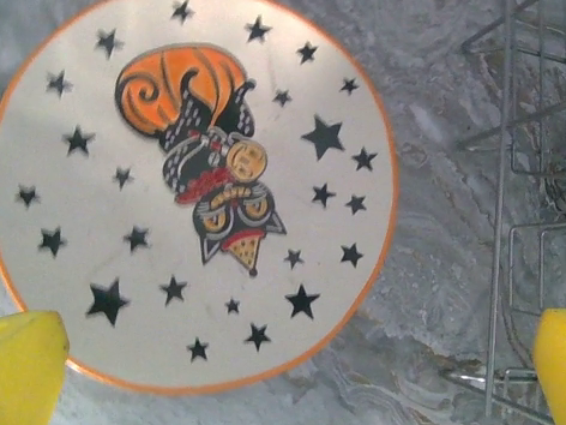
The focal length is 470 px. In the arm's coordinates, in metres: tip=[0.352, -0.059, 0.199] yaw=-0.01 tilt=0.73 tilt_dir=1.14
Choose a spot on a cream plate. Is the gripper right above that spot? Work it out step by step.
Cream plate: pixel (186, 189)
Where the gripper would land: (189, 286)
Gap right in the picture ≈ -0.004 m
Gap up in the picture ≈ 0.053 m
Picture right, in the arm's axes = (cos(yaw), sin(yaw)) = (cos(-0.01), sin(-0.01)) = (1.000, -0.010)
Picture up, in the arm's axes = (-sin(yaw), cos(yaw)) = (0.010, 1.000)
Move = gap right · picture right + gap up · picture up = -0.004 · (1.000, -0.010) + 0.053 · (0.010, 1.000) = (-0.003, 0.053) m
Goal = tip + move = (0.352, -0.059) + (-0.003, 0.053) = (0.349, -0.006) m
Distance to move = √((-0.003)² + 0.053²) = 0.053 m
Lined up (within 0.02 m)? 0.053 ≥ 0.02, so no
